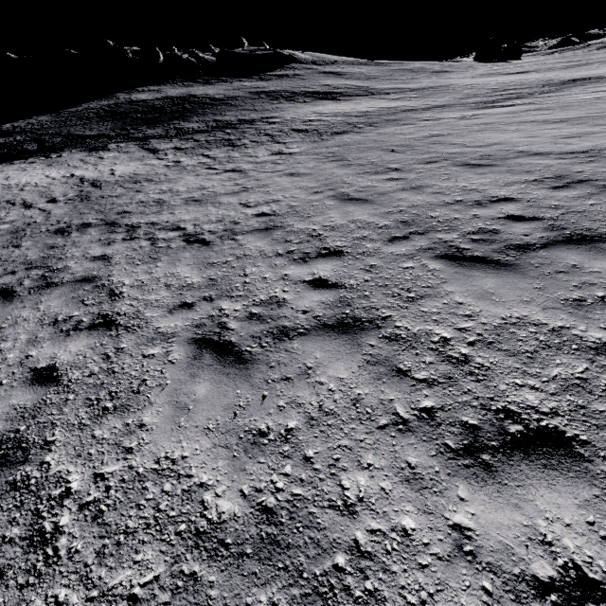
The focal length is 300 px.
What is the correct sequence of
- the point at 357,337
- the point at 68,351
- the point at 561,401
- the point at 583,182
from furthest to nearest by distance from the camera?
the point at 583,182 > the point at 68,351 > the point at 357,337 > the point at 561,401

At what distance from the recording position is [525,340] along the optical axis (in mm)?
3375

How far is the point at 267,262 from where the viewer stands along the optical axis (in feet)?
19.2

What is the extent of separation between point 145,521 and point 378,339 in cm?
287

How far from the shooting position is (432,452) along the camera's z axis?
8.40 feet

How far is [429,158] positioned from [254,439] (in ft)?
35.7

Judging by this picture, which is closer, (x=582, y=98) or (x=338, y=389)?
(x=338, y=389)

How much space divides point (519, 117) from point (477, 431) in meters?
17.5

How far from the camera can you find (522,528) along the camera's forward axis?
2064 millimetres

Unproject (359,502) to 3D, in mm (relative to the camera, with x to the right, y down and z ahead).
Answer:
(435, 1540, 2342)

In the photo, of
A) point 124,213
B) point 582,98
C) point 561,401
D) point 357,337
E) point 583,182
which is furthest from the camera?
point 582,98

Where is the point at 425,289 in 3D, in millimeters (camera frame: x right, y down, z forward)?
(1788, -200, 4418)

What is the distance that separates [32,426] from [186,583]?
2.69 m

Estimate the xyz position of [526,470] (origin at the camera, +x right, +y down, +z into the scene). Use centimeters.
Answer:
(173, 129, 234)

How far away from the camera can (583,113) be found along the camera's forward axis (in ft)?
42.5

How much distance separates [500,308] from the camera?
3.86 metres

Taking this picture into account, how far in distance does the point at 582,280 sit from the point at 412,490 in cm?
377

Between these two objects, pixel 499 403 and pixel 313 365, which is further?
pixel 313 365

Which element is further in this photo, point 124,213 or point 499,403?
point 124,213

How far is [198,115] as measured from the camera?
1206 inches

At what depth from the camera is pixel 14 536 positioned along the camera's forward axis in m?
2.53

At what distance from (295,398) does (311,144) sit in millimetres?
16407

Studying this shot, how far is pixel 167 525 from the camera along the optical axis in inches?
95.0
